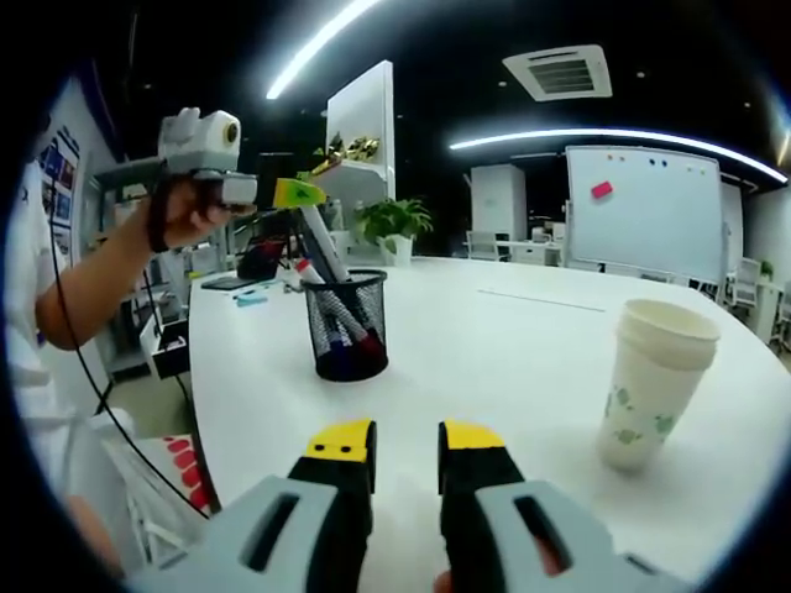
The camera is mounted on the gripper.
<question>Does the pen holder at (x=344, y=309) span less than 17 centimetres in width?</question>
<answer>Yep</answer>
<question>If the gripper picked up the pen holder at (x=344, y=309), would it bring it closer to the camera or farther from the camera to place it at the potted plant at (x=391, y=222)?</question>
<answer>farther</answer>
